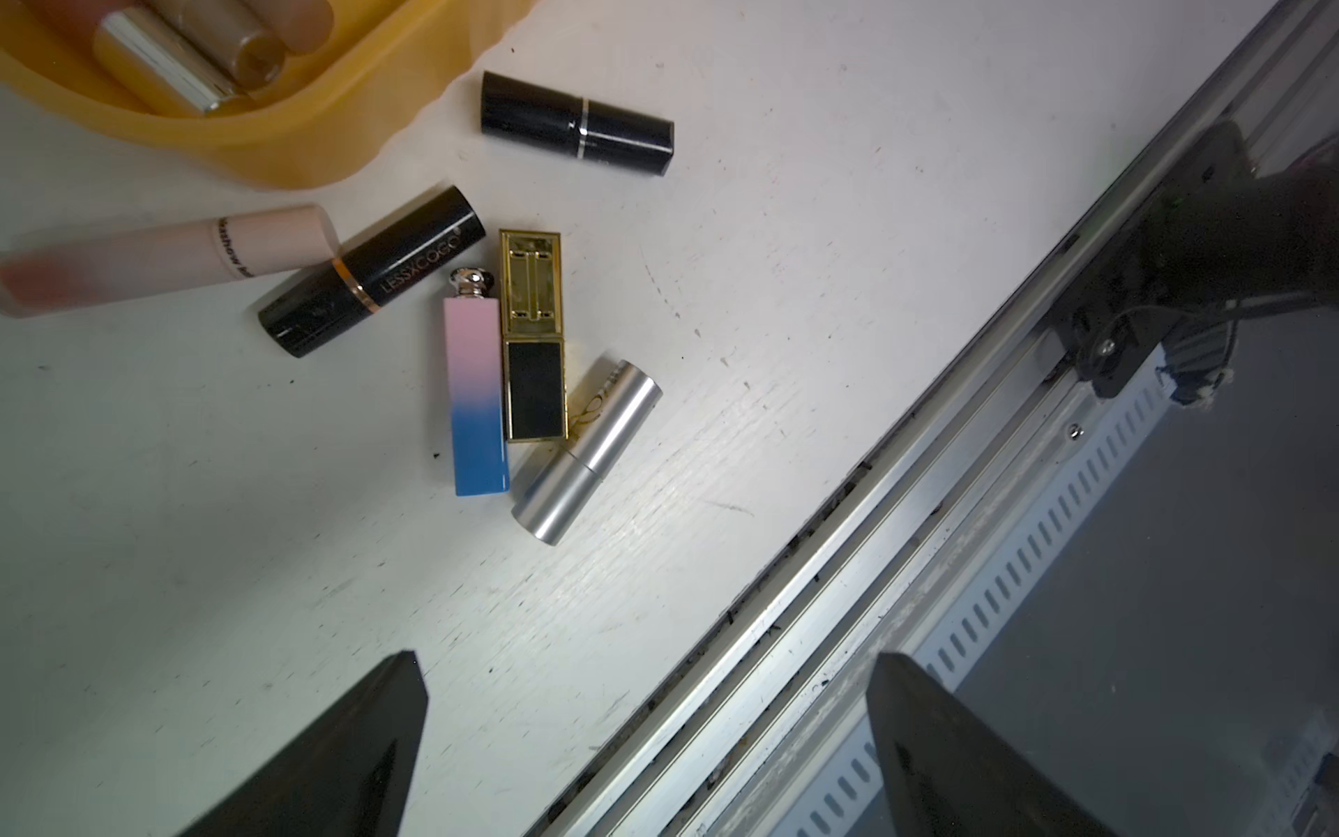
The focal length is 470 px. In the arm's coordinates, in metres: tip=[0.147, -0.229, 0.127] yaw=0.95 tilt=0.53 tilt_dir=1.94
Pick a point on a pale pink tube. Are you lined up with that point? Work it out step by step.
Pale pink tube: at (197, 254)
Where the gripper would land: (580, 525)
Error right in the picture ≈ -0.124 m
Error up in the picture ≈ 0.097 m
Picture right, in the arm's axes = (cos(yaw), sin(yaw)) = (cos(0.95), sin(0.95)) = (0.582, 0.813)
Picture up, in the arm's axes = (-sin(yaw), cos(yaw)) = (-0.813, 0.582)
Move = error right · picture right + error up · picture up = -0.124 · (0.582, 0.813) + 0.097 · (-0.813, 0.582) = (-0.151, -0.044) m
Target = tip + move = (0.147, -0.229) + (-0.151, -0.044) = (-0.004, -0.273) m
Distance to move = √((-0.151)² + (-0.044)²) = 0.157 m
Lined up (within 0.02 m)? 0.157 ≥ 0.02, so no
